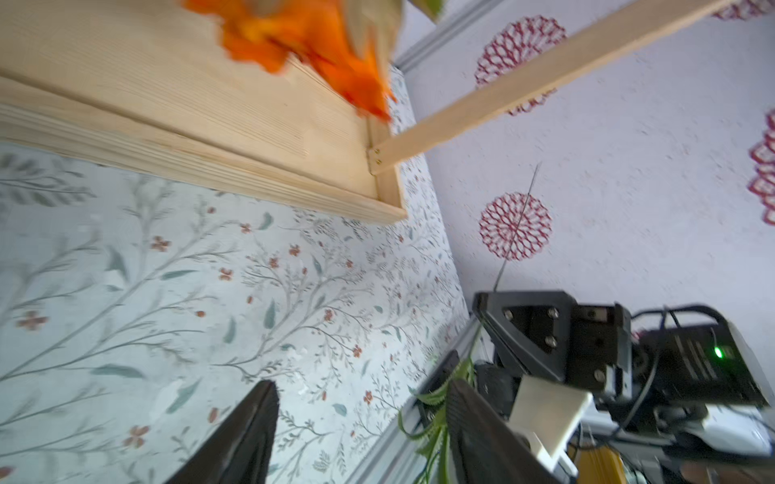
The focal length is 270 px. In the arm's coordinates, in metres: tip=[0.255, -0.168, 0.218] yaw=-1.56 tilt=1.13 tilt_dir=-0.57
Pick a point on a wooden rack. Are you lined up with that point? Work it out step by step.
Wooden rack: pixel (137, 96)
Spot straight below the gripper: (173, 374)
Error right in the image ≈ -0.081 m
Error up in the image ≈ 0.220 m
Image right, in the arm's axes = (cos(yaw), sin(yaw)) = (cos(-1.56), sin(-1.56)) = (0.011, -1.000)
Image up, in the arm's axes = (-sin(yaw), cos(yaw)) = (1.000, 0.011)
Move = error right × image right + error up × image up = -0.081 × (0.011, -1.000) + 0.220 × (1.000, 0.011) = (0.219, 0.083) m
New position = tip + move = (0.255, -0.168) + (0.219, 0.083) = (0.474, -0.085) m
Length of the move = √(0.219² + 0.083²) = 0.234 m
Lined up (within 0.02 m)? 0.234 ≥ 0.02, so no
